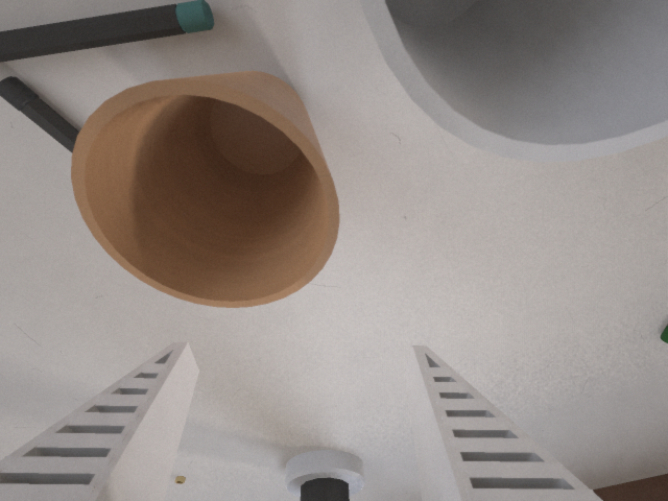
> the depth at the cup at (209, 188)? [mm] Number only.
138
> What's the distance from my viewpoint to the pencil at (105, 30)? [mm] Number only.
121
> What's the depth to the nut at (180, 479)? [mm] Number only.
382
> Compute the depth of the spot at (156, 307) in camera coordinates. [mm] Number only.
219
